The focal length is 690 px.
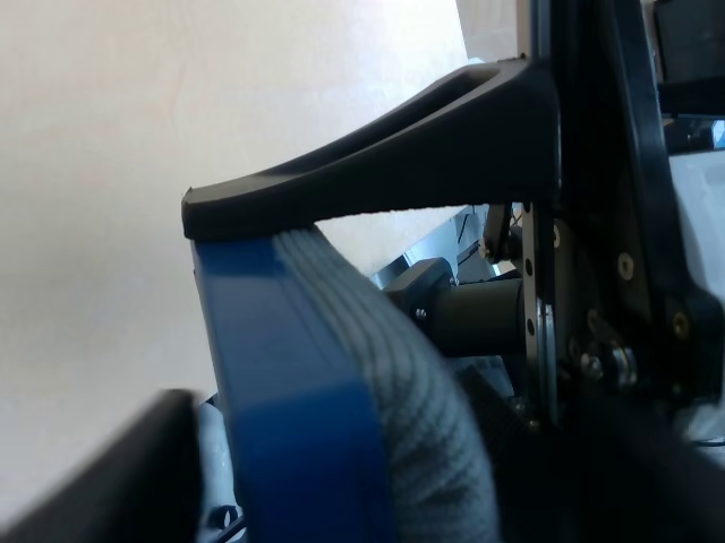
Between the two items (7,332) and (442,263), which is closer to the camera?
(7,332)

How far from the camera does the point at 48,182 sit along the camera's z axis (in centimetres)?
36.4

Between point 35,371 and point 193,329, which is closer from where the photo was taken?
point 35,371

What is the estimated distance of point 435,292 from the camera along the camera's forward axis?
1.860 ft

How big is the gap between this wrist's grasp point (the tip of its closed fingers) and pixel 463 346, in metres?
0.420

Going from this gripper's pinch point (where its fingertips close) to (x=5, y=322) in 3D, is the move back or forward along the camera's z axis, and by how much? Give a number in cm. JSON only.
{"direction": "forward", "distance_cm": 22.2}

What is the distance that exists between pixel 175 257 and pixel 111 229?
47 millimetres

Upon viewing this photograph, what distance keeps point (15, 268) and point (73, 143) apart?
0.249 feet

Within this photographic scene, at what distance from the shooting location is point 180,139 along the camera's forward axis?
0.438 metres

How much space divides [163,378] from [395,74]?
14.98 inches

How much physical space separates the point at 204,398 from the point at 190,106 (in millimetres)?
188

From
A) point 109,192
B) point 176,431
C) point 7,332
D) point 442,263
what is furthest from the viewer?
point 442,263

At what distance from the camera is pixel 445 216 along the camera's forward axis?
2.376ft

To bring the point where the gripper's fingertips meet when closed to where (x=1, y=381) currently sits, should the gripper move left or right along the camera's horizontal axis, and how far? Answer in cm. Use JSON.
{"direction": "left", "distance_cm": 18.1}

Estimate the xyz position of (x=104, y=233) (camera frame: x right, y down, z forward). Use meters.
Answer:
(-0.146, -0.022, 0.390)

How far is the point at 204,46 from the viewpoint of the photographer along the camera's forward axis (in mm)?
458

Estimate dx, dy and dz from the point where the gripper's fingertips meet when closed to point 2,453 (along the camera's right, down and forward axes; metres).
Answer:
(-0.179, 0.060, 0.217)

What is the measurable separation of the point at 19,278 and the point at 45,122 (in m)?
0.083

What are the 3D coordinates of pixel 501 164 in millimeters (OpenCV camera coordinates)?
(25, -20, 129)

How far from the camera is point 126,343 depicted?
39.8 centimetres

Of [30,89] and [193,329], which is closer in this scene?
[30,89]

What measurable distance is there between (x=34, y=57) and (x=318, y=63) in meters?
0.246

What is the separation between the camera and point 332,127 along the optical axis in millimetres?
571

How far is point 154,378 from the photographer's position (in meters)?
0.413

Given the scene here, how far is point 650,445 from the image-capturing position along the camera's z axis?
9.2cm

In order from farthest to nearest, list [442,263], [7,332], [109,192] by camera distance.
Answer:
1. [442,263]
2. [109,192]
3. [7,332]

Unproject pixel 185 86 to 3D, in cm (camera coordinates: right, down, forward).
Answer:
(-11.5, -11.9, 44.4)
